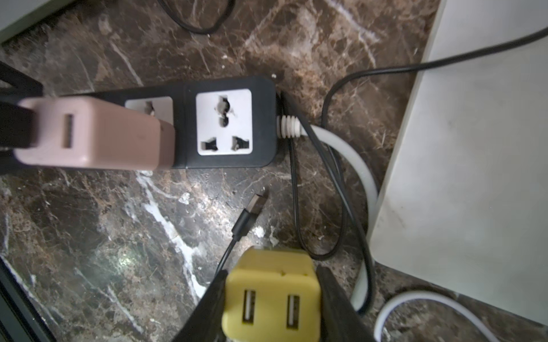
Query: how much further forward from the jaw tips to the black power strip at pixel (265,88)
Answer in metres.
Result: 0.051 metres forward.
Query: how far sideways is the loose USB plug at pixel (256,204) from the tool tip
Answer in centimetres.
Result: 1.2 centimetres to the left or so.
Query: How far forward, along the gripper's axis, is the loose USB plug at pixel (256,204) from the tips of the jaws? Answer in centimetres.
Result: Roughly 4.5 centimetres ahead of the tips.
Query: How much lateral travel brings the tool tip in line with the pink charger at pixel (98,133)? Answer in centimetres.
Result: Something like 6.8 centimetres to the left.
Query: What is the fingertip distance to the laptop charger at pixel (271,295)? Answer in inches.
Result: approx 0.6 inches
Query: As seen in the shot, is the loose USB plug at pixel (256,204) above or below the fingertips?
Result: In the shot, the loose USB plug at pixel (256,204) is above the fingertips.
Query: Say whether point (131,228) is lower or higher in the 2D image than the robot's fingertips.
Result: In the 2D image, point (131,228) appears higher than the robot's fingertips.
